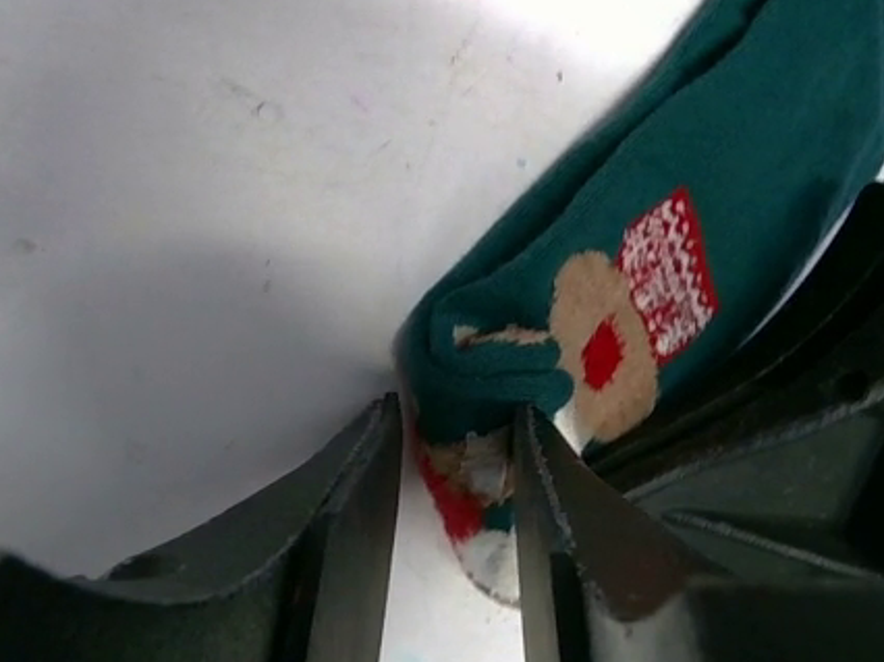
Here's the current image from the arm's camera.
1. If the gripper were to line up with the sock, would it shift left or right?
Right, judging by the image.
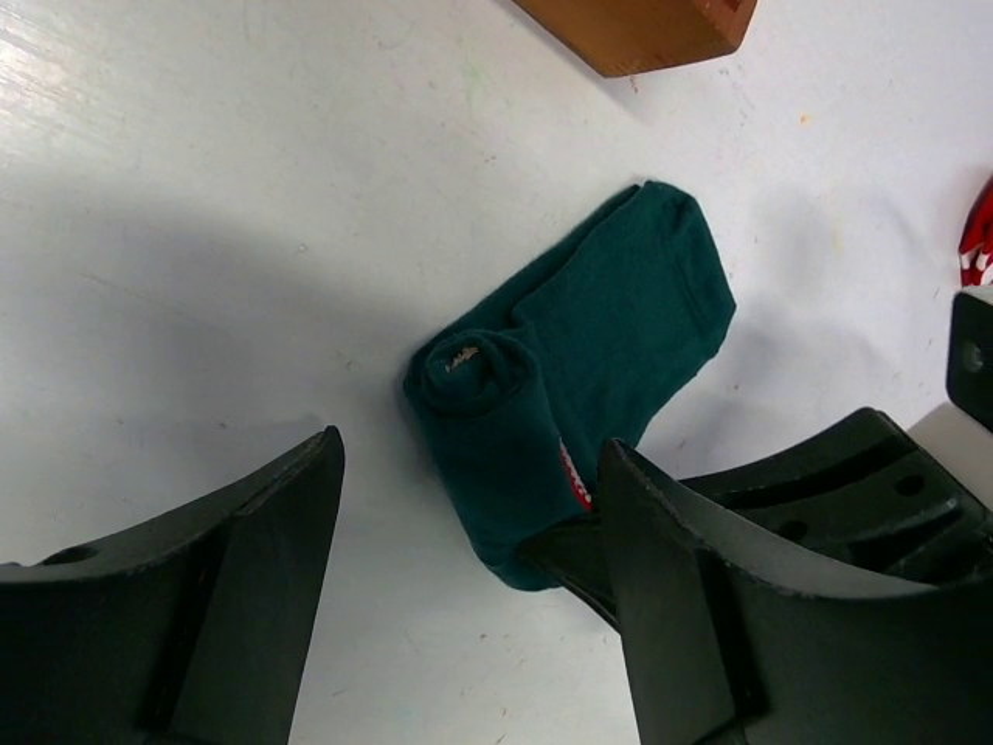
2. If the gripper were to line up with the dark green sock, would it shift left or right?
Right, judging by the image.
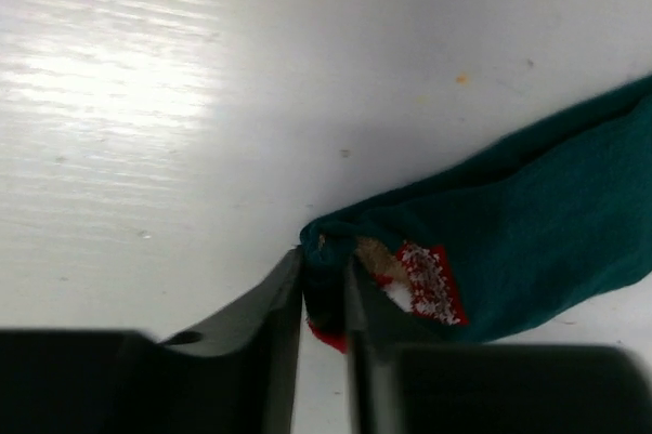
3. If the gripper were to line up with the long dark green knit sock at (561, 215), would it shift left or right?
Right, judging by the image.
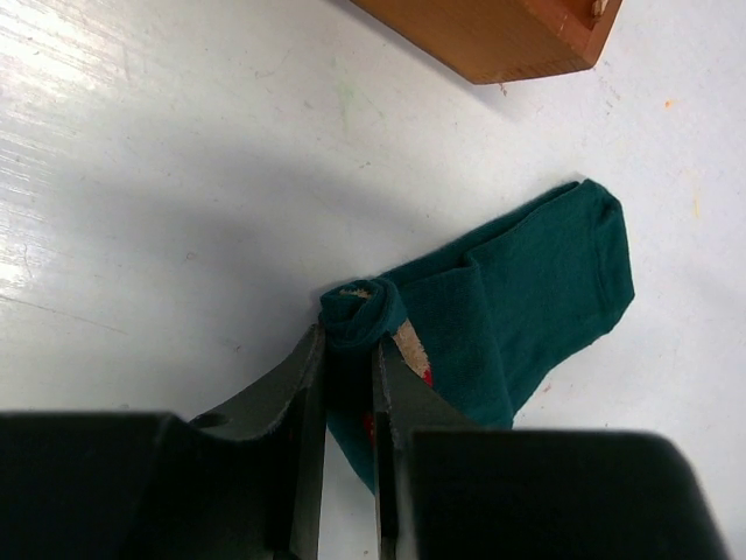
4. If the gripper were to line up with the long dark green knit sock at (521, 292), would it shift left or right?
Right, judging by the image.
